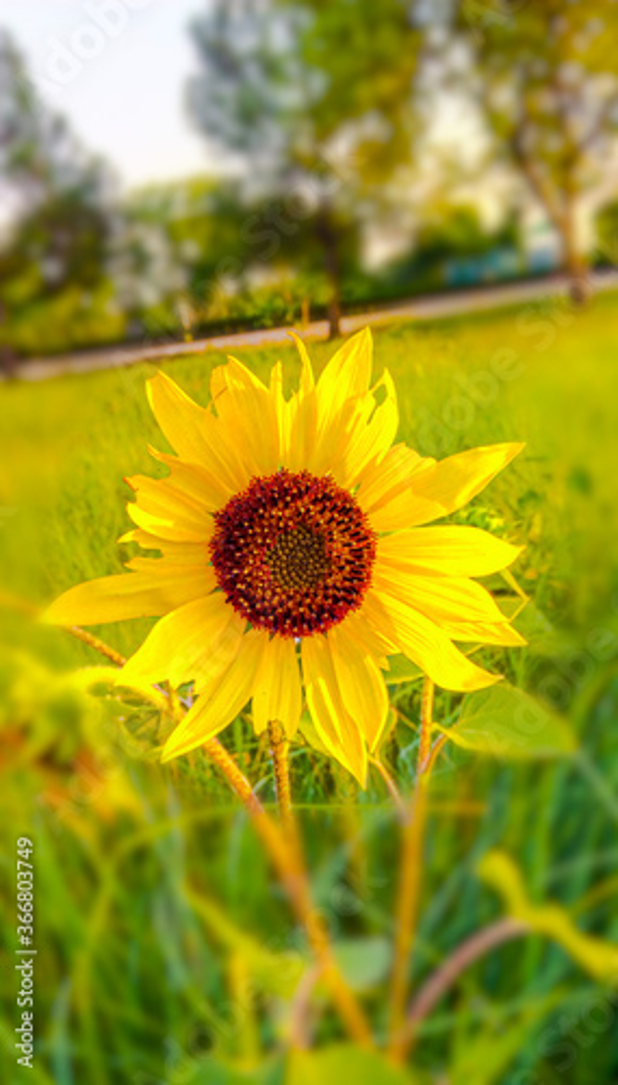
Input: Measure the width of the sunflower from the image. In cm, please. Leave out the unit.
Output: 11.1
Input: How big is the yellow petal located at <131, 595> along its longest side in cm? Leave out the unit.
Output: 4.1
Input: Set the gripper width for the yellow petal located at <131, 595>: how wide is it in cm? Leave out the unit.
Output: 1.0
